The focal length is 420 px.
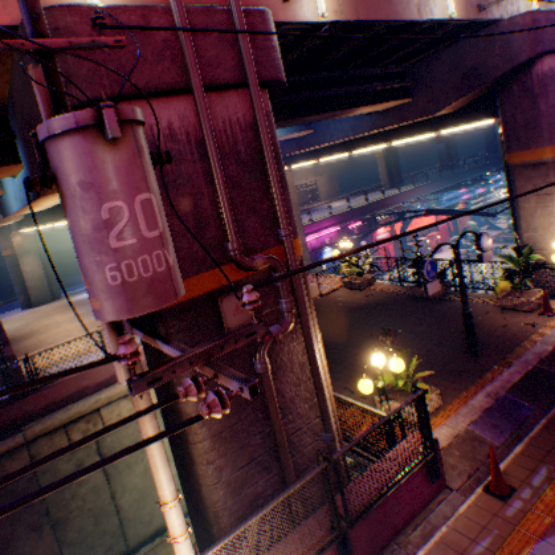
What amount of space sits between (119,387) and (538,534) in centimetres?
1225

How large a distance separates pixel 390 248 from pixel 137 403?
1619 inches

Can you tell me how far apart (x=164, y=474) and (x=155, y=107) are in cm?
495

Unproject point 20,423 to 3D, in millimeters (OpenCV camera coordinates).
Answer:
(-8440, 4724, 13430)

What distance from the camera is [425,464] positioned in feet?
27.1

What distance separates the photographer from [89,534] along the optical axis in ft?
49.3

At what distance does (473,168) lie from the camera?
5227cm

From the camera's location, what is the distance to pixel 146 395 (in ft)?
14.9

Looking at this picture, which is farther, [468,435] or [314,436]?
[468,435]

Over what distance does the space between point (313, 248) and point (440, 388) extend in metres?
26.4

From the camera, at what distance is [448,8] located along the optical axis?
11.7m

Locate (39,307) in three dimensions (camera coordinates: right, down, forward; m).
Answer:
(-18.79, 2.34, 31.60)

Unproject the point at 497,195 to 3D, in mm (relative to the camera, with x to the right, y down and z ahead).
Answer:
(26827, -10539, 55520)

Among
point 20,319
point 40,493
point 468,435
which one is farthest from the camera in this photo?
point 20,319

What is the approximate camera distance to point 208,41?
21.1 ft

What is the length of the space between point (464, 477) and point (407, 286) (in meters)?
11.2

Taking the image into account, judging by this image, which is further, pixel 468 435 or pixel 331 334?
pixel 331 334

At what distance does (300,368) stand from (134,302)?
5.50m

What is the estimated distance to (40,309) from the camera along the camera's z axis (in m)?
31.0

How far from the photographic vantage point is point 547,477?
8.60m

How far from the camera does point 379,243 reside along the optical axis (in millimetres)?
3820

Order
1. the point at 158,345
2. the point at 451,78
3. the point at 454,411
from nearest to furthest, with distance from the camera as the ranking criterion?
the point at 158,345, the point at 454,411, the point at 451,78

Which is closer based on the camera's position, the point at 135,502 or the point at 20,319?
the point at 135,502
